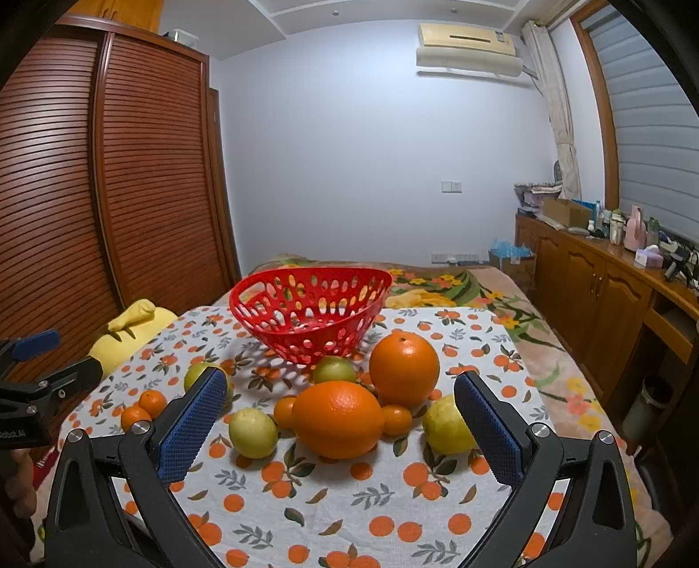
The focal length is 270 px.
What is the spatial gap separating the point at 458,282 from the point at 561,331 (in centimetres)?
81.2

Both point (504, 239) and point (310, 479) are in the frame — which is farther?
point (504, 239)

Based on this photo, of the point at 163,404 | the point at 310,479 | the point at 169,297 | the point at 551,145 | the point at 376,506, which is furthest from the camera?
the point at 551,145

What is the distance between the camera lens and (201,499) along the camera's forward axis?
0.17 metres

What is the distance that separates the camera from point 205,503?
0.558 feet

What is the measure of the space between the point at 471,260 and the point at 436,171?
81.9cm

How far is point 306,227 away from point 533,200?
6.270ft

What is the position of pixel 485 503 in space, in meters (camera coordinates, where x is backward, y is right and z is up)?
(-0.159, 0.122, -0.191)

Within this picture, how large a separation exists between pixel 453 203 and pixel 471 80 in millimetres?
1129

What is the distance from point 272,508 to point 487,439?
0.21m

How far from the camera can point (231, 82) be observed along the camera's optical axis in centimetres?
187.8

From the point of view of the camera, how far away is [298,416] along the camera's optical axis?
0.735 ft

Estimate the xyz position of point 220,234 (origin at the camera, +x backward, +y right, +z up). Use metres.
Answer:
(-1.392, -0.719, 0.278)

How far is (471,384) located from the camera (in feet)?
0.31

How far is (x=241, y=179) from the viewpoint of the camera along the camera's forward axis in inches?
88.43

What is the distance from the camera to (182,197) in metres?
1.07

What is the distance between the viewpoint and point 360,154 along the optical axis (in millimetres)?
2045

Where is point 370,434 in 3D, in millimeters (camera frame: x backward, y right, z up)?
(-210, 19, -129)

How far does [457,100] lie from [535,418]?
2327mm

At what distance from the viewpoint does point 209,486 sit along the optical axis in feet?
0.62

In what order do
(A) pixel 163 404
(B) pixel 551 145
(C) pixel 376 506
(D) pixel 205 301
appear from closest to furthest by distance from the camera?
(C) pixel 376 506 → (A) pixel 163 404 → (D) pixel 205 301 → (B) pixel 551 145

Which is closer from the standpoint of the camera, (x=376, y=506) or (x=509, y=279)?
(x=376, y=506)
